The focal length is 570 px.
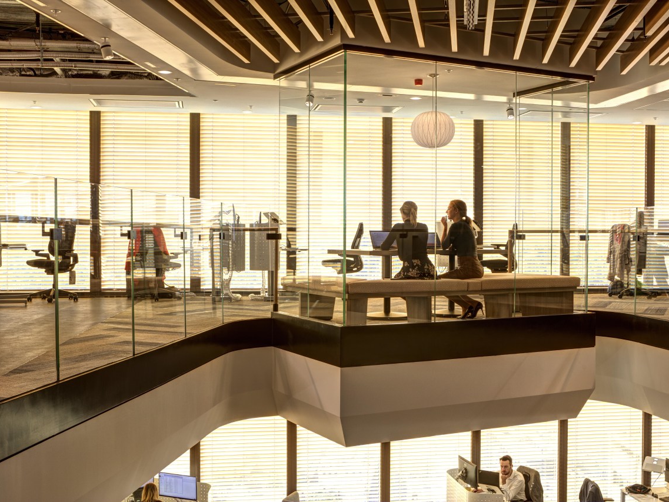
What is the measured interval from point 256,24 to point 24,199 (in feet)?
8.86

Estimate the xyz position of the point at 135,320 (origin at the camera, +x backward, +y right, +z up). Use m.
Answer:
(-4.14, -1.46, -0.51)

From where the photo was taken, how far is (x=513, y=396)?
5528mm

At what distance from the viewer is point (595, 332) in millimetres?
6485

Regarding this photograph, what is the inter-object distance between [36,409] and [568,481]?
28.7ft

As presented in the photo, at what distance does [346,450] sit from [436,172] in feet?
16.9

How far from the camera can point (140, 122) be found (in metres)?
8.81

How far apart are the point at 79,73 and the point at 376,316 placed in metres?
5.14

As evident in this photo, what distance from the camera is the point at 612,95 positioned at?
7128mm

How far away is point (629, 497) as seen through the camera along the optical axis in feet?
28.2

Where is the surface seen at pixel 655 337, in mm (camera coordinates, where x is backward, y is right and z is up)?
(-6353, 3516, -947)

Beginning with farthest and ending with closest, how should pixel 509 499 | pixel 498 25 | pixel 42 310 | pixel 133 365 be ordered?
pixel 509 499 > pixel 498 25 > pixel 133 365 > pixel 42 310

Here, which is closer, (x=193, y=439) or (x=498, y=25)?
(x=193, y=439)

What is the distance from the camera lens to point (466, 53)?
17.7 ft

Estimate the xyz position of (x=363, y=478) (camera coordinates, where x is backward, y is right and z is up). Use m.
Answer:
(-8.69, 0.44, -3.45)

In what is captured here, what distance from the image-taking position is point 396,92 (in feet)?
16.4

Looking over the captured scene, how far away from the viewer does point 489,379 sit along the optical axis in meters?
5.41

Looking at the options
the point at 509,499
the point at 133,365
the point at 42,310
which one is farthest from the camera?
the point at 509,499

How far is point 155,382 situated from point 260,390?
1.68m

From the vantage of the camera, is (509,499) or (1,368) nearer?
(1,368)

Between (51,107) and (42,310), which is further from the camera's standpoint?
(51,107)

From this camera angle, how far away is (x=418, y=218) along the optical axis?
5141 mm

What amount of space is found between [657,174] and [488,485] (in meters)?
6.11
